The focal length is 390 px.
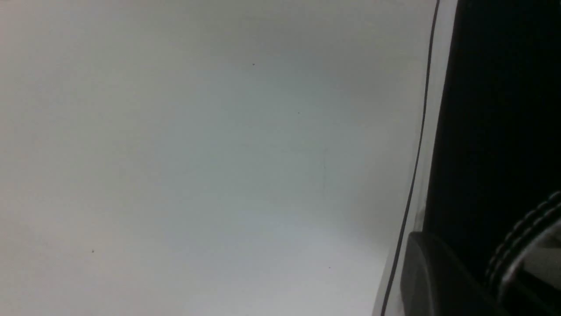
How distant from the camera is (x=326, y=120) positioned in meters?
0.23

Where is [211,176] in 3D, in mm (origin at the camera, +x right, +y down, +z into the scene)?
(-40, 8, 223)

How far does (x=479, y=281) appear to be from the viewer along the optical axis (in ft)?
0.30

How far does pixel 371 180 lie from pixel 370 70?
0.06 metres

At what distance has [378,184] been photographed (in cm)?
22.4

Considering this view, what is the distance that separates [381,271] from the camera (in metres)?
0.22

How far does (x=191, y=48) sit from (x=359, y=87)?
0.10 metres

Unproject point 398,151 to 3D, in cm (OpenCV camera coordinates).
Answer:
(6.6, -0.6, 22.5)

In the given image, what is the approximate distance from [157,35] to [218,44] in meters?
0.04

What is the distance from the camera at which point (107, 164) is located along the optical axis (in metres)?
0.22

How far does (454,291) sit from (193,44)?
0.620ft

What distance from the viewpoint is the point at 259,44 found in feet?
0.74

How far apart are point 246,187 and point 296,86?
64 mm

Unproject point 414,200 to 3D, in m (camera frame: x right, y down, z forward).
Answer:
(0.075, 0.021, 0.224)

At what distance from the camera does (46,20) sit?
0.735 feet

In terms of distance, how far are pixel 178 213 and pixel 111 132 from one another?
5.9 centimetres

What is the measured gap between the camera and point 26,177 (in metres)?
0.22

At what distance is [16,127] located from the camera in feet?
0.73
